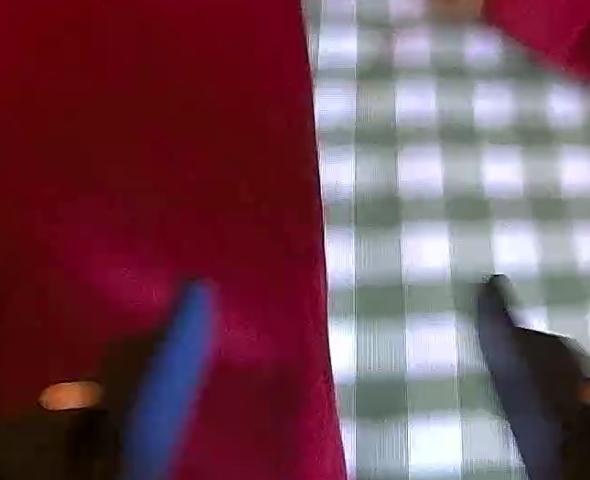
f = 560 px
Query: Estimate, in the real 3D scene, the distance from the surface at <298, 445> to the surface at <441, 399>. Use mm.
Result: 44 mm
Query: Give me the depth of the surface at <550, 300>. Use mm.
Result: 171 mm
Query: How far does the camera sit from the surface at <298, 445>, in mm?
Result: 157 mm
Query: Need to know the nearer one: the surface at <155, 342> or the surface at <441, 399>.
Result: the surface at <155, 342>
Query: Q: distance between the surface at <467, 261> and the surface at <550, 300>, in mm?
Result: 31 mm
